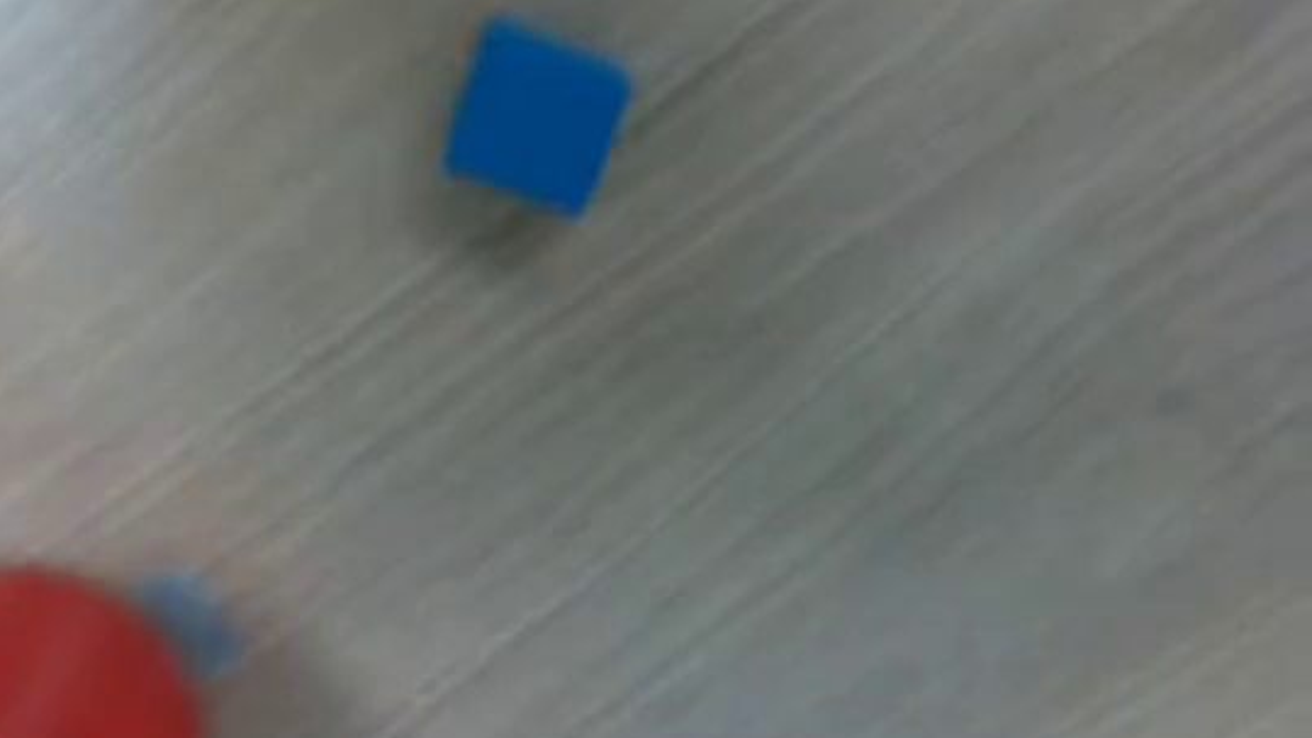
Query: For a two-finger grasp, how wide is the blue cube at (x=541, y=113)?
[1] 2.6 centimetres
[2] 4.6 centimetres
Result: [1]
